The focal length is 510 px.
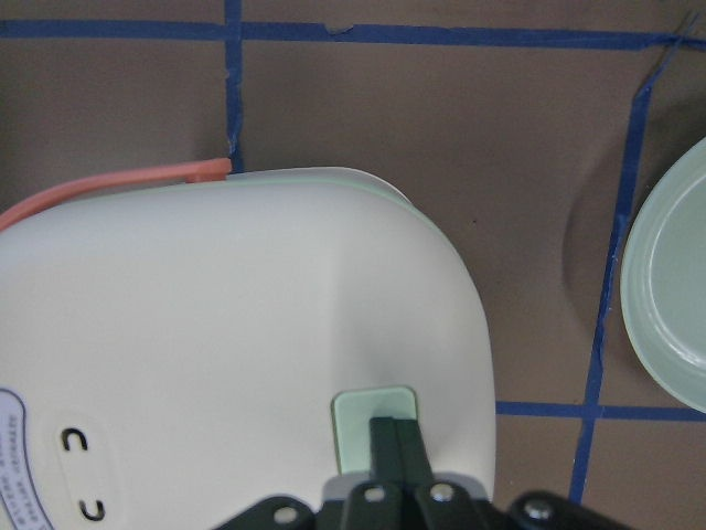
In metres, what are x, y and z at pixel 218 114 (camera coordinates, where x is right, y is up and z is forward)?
(-0.084, 0.093, 0.316)

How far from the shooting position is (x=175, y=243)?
0.499ft

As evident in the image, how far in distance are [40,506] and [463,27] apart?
306 mm

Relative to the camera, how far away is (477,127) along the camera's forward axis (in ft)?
1.029

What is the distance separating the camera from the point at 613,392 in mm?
353

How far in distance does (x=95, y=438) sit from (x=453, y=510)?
4.63 inches

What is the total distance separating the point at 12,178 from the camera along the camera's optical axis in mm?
330

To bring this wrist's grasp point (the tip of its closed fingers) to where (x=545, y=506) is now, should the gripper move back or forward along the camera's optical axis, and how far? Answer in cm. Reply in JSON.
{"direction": "back", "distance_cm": 5.5}

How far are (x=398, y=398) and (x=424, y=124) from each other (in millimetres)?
205

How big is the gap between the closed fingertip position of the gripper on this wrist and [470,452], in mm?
26

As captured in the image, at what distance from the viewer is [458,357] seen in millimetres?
159

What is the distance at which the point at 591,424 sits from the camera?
359 millimetres

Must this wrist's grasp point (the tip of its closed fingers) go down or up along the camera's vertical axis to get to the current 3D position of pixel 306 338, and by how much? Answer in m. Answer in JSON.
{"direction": "up", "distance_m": 0.036}

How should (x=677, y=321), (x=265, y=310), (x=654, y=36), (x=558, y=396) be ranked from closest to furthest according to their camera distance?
(x=265, y=310), (x=654, y=36), (x=677, y=321), (x=558, y=396)

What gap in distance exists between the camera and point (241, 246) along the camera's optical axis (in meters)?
0.151

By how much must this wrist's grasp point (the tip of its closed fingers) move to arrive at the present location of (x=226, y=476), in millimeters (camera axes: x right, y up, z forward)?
(-53, -10, 5)

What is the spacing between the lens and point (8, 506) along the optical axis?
17.0cm

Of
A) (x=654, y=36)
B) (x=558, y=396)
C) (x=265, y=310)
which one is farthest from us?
(x=558, y=396)

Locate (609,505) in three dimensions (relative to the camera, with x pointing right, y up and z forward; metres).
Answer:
(0.186, -0.176, 0.375)

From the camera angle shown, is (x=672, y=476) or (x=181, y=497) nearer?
(x=181, y=497)

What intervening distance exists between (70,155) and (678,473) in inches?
18.50

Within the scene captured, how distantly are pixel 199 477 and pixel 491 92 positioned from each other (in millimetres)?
260

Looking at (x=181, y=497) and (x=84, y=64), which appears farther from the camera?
(x=84, y=64)

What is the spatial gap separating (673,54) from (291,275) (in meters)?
0.284

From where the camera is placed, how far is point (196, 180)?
17.9 centimetres

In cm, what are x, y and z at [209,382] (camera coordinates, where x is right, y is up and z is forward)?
(-4.5, -3.6, 15.7)

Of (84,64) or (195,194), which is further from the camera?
(84,64)
